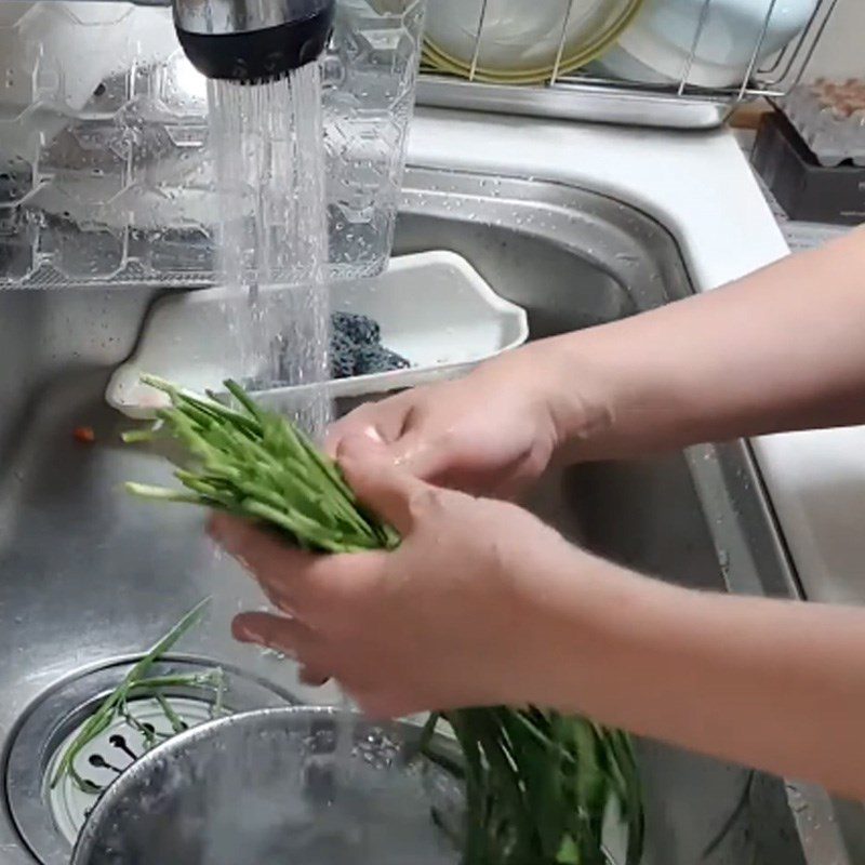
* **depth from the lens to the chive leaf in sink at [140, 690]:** 47.2 inches.
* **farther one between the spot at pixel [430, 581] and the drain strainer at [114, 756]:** The drain strainer at [114, 756].
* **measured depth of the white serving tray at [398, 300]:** 52.4 inches.
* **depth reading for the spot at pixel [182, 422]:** 37.4 inches.
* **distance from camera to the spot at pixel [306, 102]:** 42.7 inches.
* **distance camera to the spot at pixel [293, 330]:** 47.4 inches.
